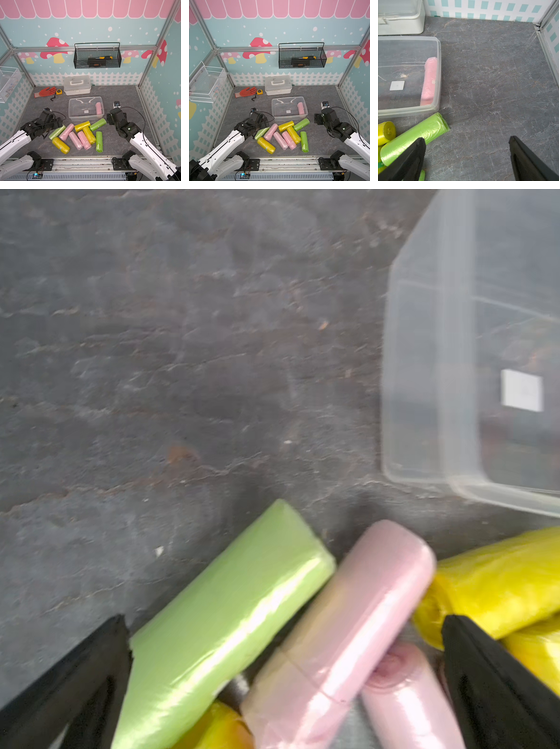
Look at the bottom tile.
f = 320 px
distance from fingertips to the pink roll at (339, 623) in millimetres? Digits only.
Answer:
104
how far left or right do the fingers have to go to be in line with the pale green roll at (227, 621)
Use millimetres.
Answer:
left: 30
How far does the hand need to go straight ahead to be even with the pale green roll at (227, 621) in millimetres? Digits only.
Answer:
55
